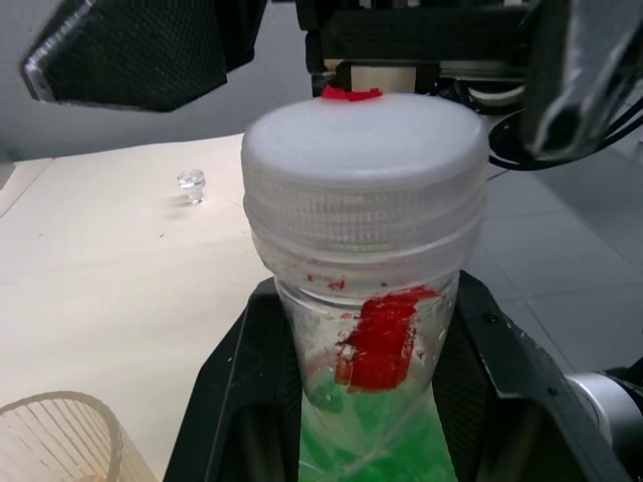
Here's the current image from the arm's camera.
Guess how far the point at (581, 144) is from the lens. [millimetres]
57 millimetres.
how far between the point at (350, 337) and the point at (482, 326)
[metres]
0.022 metres.
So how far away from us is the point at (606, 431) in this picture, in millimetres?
315 millimetres.
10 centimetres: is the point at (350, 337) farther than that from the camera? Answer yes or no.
No.
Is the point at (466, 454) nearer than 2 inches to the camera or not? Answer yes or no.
No.
